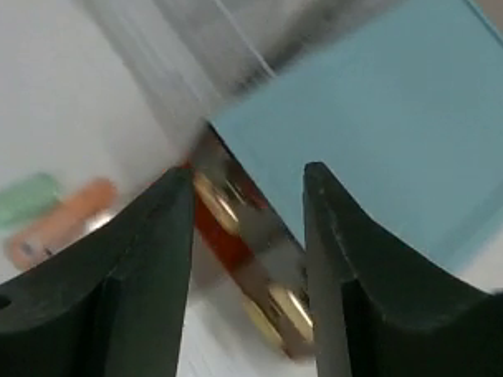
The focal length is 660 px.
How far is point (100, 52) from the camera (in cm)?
54.2
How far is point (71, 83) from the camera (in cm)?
52.4
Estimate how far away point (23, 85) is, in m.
0.51
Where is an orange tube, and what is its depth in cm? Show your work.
Pixel: (60, 225)
Edge pixels: (12, 259), (115, 187)
Size in the image = √((115 - 12)² + (259 - 187)²) = 126 px
Physical size ≈ 8.7 cm
Depth = focal length · physical size / size in the image = 660 · 8.7 / 126 = 45.6 cm
